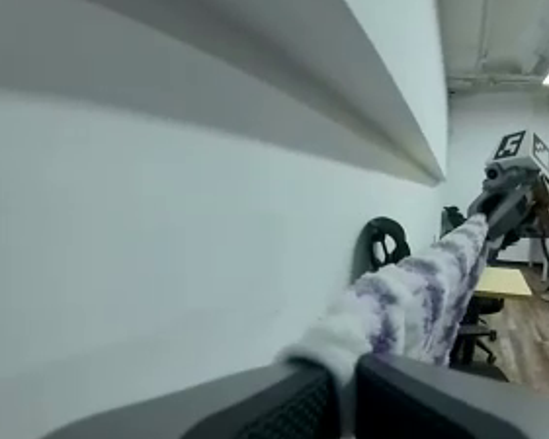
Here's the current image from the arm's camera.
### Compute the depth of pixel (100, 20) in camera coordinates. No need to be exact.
Approximately 222mm.

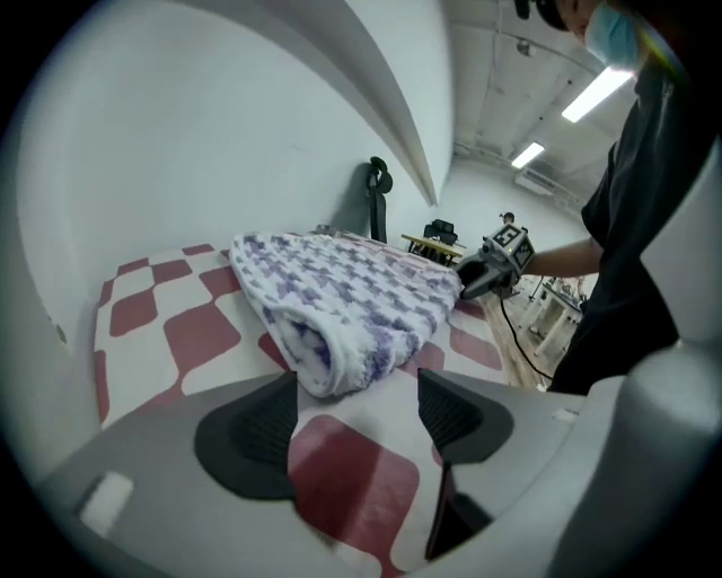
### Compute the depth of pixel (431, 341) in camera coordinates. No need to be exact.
Approximately 204mm.

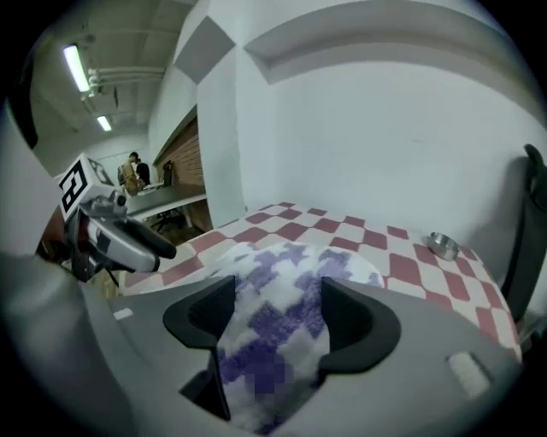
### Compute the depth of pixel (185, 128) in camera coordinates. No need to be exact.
Approximately 1126mm.

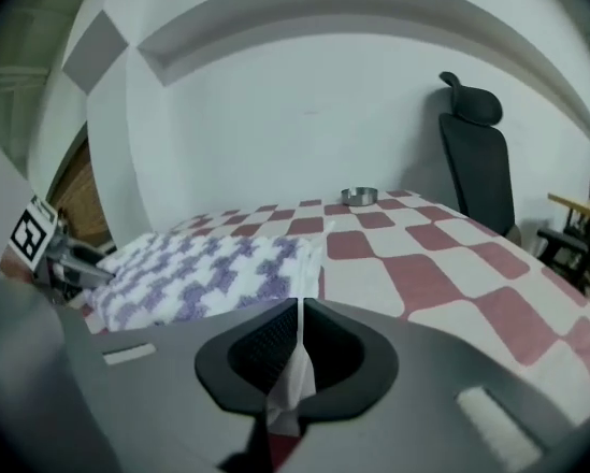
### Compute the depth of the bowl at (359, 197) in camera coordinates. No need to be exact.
Approximately 382mm.

